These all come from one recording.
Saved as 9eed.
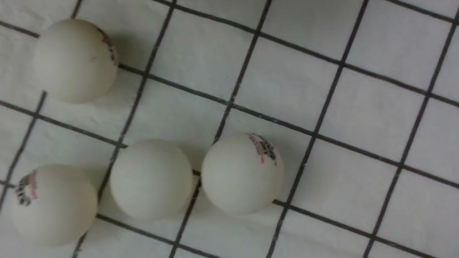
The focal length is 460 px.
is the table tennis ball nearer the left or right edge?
Left.
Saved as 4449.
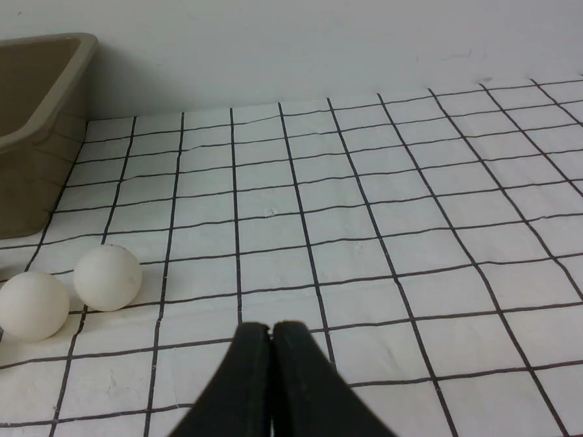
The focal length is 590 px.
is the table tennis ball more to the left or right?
Left.
